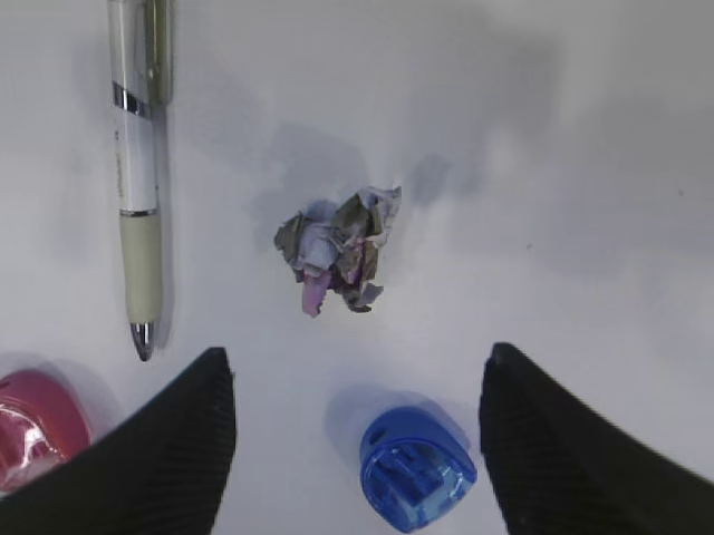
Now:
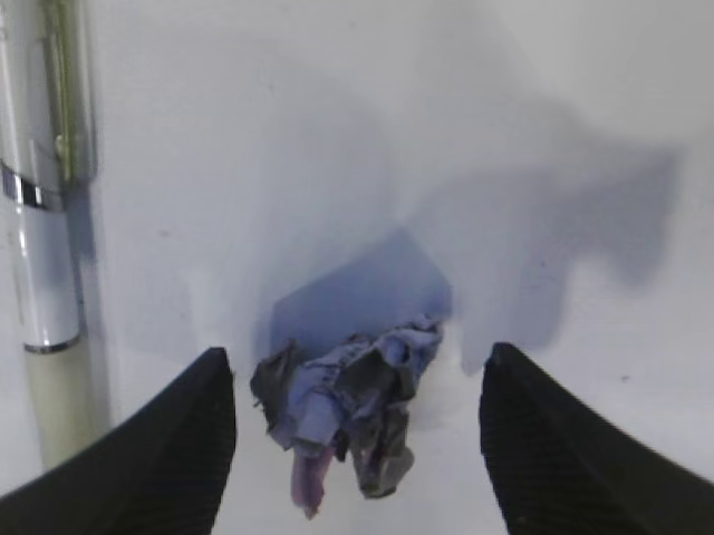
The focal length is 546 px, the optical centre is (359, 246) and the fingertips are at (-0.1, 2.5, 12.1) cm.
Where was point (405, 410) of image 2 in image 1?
[376, 246]
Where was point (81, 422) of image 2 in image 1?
[154, 266]
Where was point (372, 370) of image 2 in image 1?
[354, 212]
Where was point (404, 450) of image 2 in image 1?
[376, 278]
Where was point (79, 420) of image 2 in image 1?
[153, 265]
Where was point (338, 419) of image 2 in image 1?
[333, 257]
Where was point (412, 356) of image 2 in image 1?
[380, 202]
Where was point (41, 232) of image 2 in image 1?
[137, 131]
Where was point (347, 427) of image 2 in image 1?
[339, 262]
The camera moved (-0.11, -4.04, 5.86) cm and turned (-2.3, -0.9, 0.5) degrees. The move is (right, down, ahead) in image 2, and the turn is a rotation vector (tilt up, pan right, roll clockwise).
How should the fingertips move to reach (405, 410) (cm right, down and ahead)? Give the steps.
Match in image 1: (376, 246)
Lens distortion: small
Corrected for the turn = (376, 246) rotated by (2.3, 0.9, -0.5) degrees = (385, 224)
Shift in y = 224 - 410 = -186 px
Pixels from centre = 224 - 246 = -22 px
Depth = (focal length × move down - pixels from centre × move ahead) / shift = (546 × (-4.04) - (-22) × 5.86) / (-186) = (-2205.84 - (-128.92)) / (-186) = -2076.92 / (-186) = 11.2 cm
Right of the camera = (x - centre x) × depth / focal length = (405 - 359) × 11.2 / 546 = 0.9 cm
Down from the camera = (y - centre y) × depth / focal length = (410 - 246) × 11.2 / 546 = 3.4 cm
From the fingertips = (right, down, depth) - fingertips = (0.9, 3.4, 11.2) - (-0.1, 2.5, 12.1) = (1.0, 0.9, -0.9) cm
Would closing now pinch that exact spot? yes
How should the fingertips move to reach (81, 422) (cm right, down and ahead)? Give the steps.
Match in image 1: (154, 266)
Lens distortion: small
Corrected for the turn = (154, 266) rotated by (2.3, 0.9, -0.5) degrees = (164, 246)
Shift in y = 246 - 422 = -176 px
Pixels from centre = 246 - 246 = 0 px
Depth = (focal length × move down - pixels from centre × move ahead) / shift = (546 × (-4.04) - 0 × 5.86) / (-176) = (-2205.84 - 0) / (-176) = -2205.84 / (-176) = 12.5 cm
Right of the camera = (x - centre x) × depth / focal length = (81 - 359) × 12.5 / 546 = -6.4 cm
Down from the camera = (y - centre y) × depth / focal length = (422 - 246) × 12.5 / 546 = 4.0 cm
From the fingertips = (right, down, depth) - fingertips = (-6.4, 4.0, 12.5) - (-0.1, 2.5, 12.1) = (-6.3, 1.5, 0.4) cm
Would closing now pinch that exact spot? no
